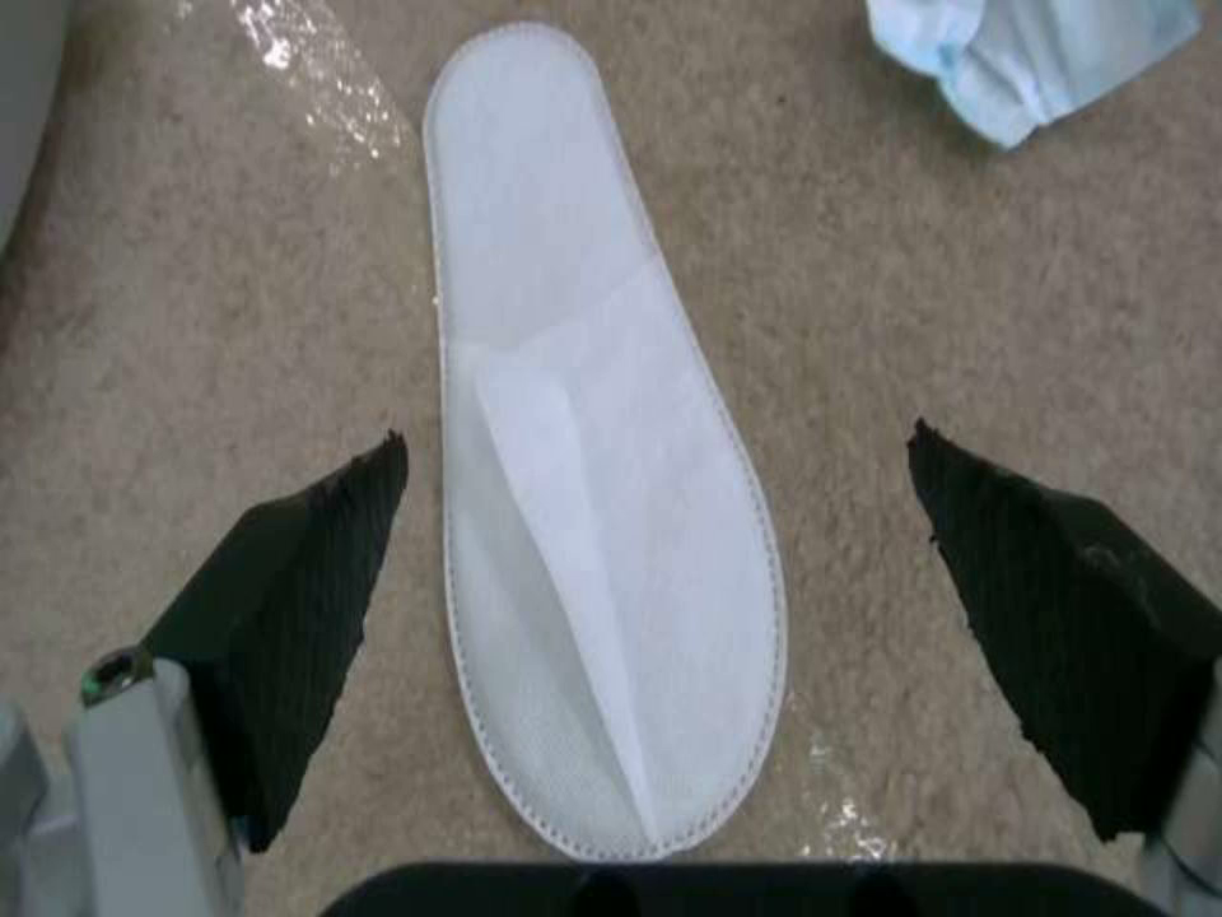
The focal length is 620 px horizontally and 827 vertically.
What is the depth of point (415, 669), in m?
0.206
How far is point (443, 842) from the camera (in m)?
0.188
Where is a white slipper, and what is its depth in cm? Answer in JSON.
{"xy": [618, 594], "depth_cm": 19.5}
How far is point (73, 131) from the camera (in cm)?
31.0
